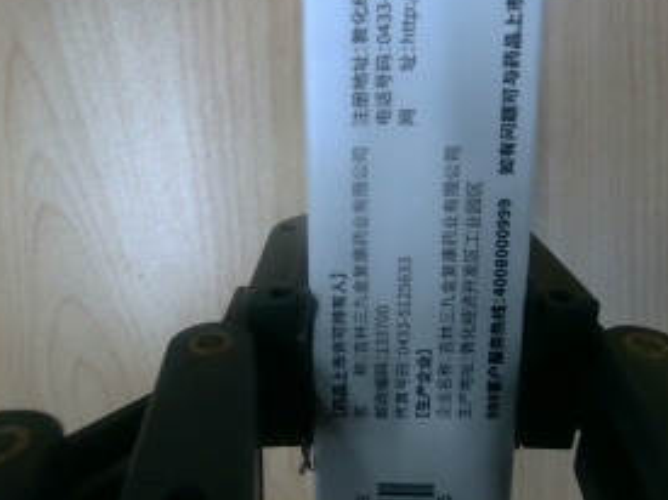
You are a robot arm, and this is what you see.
How far into the scene is the carton located at 426,188, counting from the camera?
1: 7.1 cm
2: 24.0 cm
3: 16.0 cm
4: 10.7 cm

1: 7.1 cm

How far into the scene is the surface at 142,40, counting from the camera?
1: 6.8 cm
2: 3.1 cm
3: 14.9 cm
4: 32.7 cm

3: 14.9 cm

How far into the scene is the surface at 579,178, counting from the camera?
1: 15.9 cm
2: 26.1 cm
3: 9.6 cm
4: 43.0 cm

1: 15.9 cm

How far into the scene is the surface at 120,132, counting from the camera?
1: 15.5 cm
2: 4.9 cm
3: 27.8 cm
4: 8.7 cm

1: 15.5 cm

How far into the scene is the surface at 348,498, counting from the camera?
1: 13.7 cm
2: 8.4 cm

2: 8.4 cm

